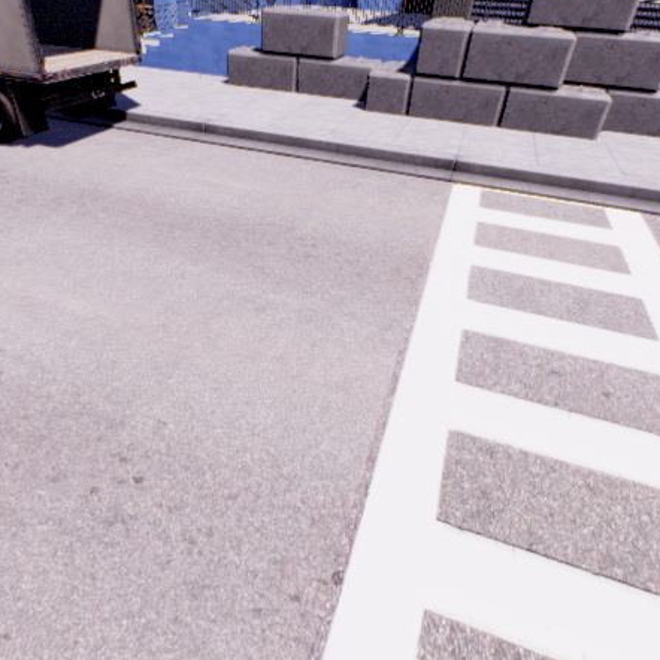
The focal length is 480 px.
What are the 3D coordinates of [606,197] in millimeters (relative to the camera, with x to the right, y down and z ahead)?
(4486, -2177, 8092)

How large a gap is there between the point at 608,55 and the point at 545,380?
928 cm

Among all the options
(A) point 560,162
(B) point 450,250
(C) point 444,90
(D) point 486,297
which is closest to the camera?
(D) point 486,297

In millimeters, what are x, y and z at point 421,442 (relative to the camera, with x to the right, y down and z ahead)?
(677, 843, 3700)

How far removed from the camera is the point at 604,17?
984 centimetres

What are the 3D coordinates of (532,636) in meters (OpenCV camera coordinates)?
(1.07, 1.64, 2.71)

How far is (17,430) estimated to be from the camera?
3.40 m

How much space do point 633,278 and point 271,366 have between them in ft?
15.4

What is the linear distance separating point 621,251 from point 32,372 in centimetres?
711

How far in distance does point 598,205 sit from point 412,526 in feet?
22.7

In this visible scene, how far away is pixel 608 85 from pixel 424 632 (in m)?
11.7

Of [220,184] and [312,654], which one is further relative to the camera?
[220,184]

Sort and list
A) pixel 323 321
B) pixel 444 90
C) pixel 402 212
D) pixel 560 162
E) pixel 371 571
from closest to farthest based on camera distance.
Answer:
1. pixel 371 571
2. pixel 323 321
3. pixel 402 212
4. pixel 560 162
5. pixel 444 90

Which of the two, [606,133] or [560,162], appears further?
[606,133]

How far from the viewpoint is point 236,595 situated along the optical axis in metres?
2.69

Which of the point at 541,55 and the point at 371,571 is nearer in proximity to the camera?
the point at 371,571

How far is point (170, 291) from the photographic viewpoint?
5.00 meters

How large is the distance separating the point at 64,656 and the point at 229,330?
276cm

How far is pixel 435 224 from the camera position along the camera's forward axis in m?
6.90

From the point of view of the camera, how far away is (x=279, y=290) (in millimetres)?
5202

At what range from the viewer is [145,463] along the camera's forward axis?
130 inches

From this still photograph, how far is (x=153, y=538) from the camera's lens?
9.47ft

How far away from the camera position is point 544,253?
644 centimetres
